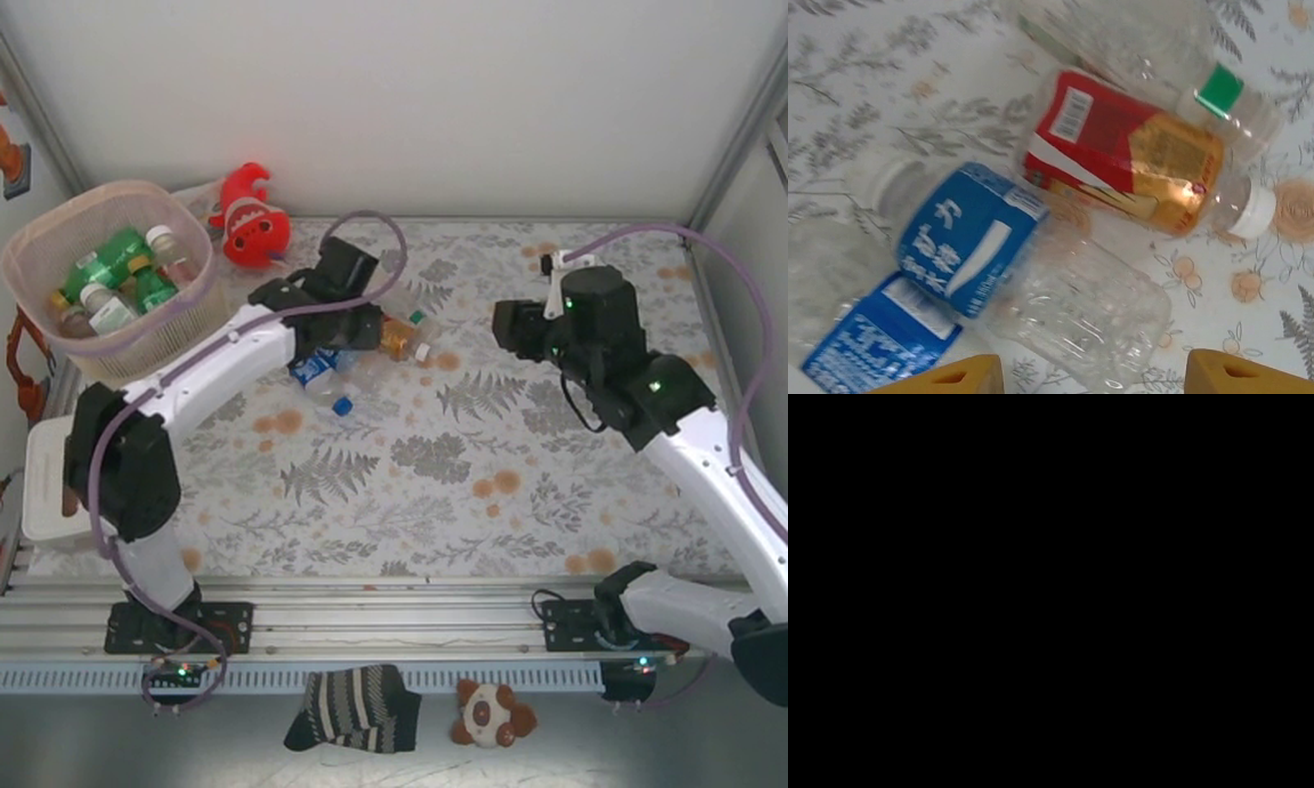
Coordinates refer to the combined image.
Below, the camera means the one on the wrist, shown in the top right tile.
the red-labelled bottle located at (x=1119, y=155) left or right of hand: right
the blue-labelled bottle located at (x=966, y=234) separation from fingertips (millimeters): 110
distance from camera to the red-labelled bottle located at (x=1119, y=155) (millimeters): 205
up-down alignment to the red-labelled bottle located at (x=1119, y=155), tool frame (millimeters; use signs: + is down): -5
